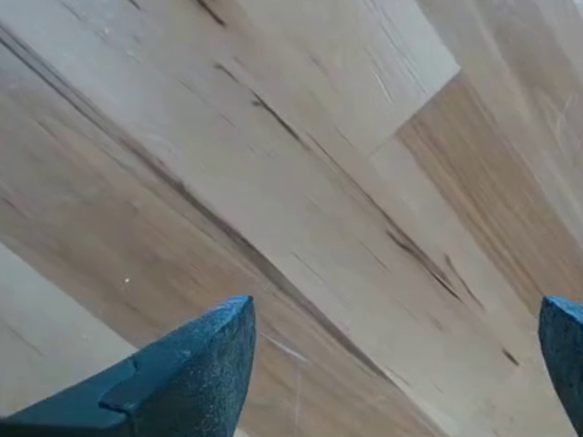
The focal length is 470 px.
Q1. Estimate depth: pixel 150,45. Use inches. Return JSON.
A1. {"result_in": 5.2}

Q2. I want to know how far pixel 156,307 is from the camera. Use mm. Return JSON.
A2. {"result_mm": 141}

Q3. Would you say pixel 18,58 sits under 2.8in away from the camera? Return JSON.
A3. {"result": false}

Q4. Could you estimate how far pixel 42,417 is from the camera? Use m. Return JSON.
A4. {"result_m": 0.059}

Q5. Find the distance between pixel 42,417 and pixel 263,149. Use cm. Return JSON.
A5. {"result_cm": 9.6}

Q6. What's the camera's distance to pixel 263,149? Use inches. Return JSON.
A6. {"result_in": 5.6}

